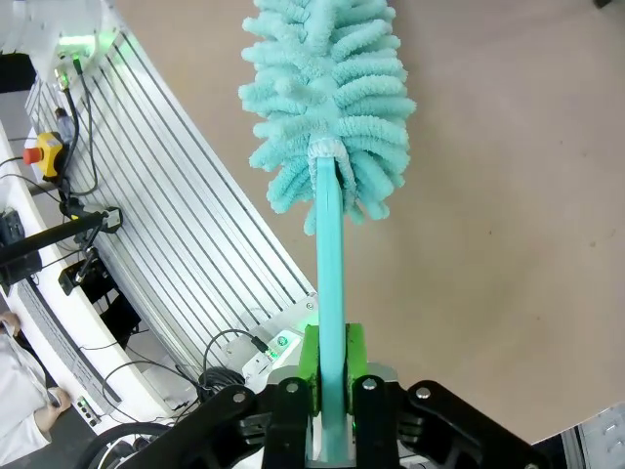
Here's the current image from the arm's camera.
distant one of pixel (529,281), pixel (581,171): pixel (529,281)
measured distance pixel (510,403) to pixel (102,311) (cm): 78.2
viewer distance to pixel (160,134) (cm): 54.7
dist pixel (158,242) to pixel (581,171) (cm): 65.0
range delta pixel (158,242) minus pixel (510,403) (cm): 29.7
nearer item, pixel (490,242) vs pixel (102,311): pixel (490,242)
